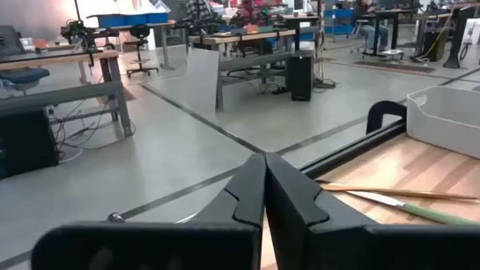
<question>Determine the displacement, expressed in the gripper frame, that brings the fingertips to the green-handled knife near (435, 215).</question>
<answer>23.0 centimetres to the right, 17.7 centimetres down and 19.1 centimetres forward.</answer>
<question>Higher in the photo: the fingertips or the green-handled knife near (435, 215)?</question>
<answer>The fingertips.</answer>
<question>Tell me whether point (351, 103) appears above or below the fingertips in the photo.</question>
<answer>Above.</answer>
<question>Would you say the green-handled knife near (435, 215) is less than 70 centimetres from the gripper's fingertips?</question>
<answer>Yes.</answer>
